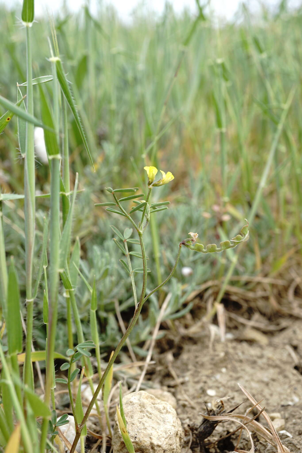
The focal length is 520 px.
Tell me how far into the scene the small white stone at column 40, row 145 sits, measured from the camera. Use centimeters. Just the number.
35.8
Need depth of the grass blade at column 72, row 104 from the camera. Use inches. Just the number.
7.6
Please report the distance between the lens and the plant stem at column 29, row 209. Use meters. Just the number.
0.191
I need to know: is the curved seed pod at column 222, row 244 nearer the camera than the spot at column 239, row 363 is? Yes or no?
yes
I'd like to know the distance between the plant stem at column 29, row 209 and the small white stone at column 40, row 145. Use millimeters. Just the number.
177
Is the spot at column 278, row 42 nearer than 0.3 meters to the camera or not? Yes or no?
no
